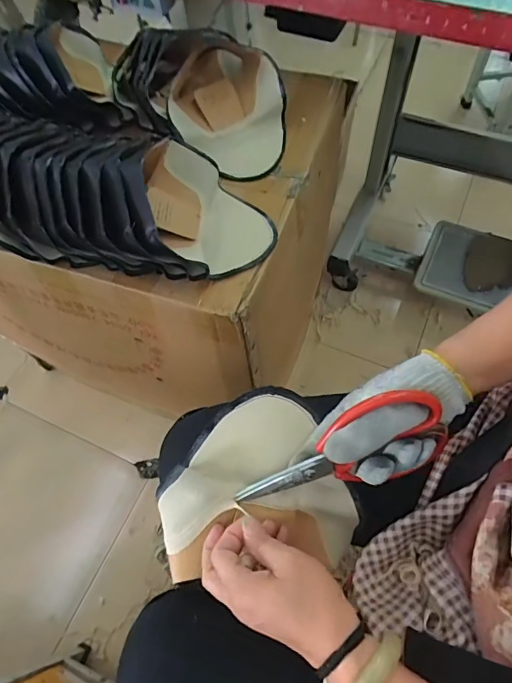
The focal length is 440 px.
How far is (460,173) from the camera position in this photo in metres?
1.200

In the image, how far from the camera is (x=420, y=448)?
35.4 cm

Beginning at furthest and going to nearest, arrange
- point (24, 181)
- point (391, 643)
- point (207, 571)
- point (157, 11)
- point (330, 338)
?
point (330, 338) → point (157, 11) → point (24, 181) → point (207, 571) → point (391, 643)

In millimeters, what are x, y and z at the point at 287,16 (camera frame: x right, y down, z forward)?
(48, -495, 664)

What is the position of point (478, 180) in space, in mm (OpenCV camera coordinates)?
(596, -430, 1169)

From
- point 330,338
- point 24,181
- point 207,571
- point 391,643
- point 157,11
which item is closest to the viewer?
point 391,643

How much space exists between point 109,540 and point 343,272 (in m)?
0.877

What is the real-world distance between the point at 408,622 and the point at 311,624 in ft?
0.352

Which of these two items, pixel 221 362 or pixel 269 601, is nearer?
pixel 269 601

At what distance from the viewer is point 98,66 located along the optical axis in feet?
2.423

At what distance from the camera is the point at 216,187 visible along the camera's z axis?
591mm

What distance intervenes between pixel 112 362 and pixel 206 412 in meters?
0.403

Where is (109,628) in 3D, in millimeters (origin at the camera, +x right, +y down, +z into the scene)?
(-308, 604, 917)

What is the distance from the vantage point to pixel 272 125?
0.671 m

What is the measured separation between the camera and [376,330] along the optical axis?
3.905ft

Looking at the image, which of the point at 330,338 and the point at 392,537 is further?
the point at 330,338

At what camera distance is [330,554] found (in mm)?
403

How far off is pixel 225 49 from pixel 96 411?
2.861 feet

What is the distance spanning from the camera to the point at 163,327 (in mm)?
616

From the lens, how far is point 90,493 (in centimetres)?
103.1

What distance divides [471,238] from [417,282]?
0.198 m

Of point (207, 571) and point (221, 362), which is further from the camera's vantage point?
point (221, 362)

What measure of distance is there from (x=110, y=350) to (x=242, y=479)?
443 millimetres
